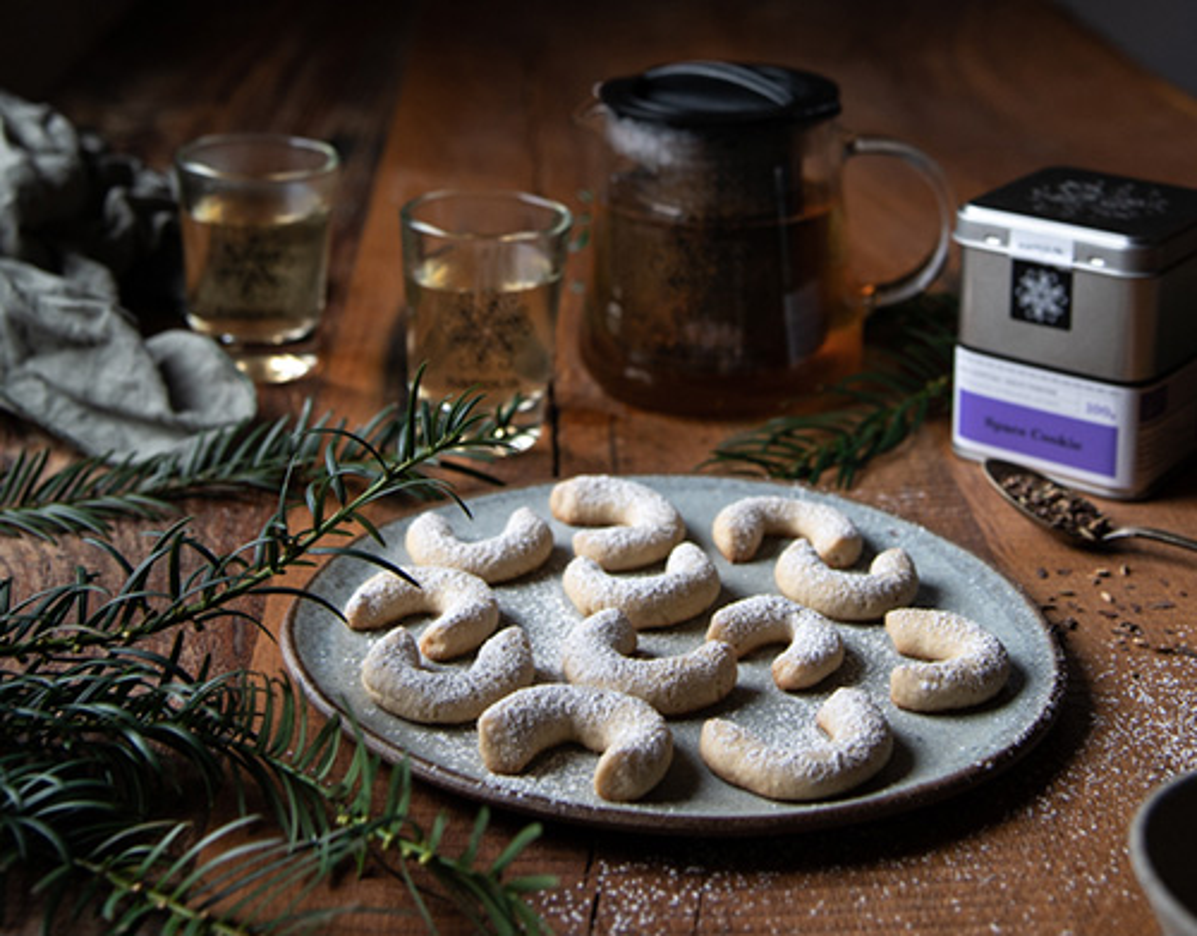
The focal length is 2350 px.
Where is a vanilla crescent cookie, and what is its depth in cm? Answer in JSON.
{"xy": [582, 726], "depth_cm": 74.2}
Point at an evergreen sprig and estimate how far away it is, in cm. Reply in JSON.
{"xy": [860, 403], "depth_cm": 101.2}
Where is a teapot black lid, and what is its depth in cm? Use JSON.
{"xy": [721, 94], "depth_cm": 95.9}
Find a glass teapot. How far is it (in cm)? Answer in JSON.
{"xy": [731, 240], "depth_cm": 95.2}
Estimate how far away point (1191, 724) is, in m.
0.78
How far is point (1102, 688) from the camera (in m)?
0.80
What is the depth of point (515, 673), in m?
0.77
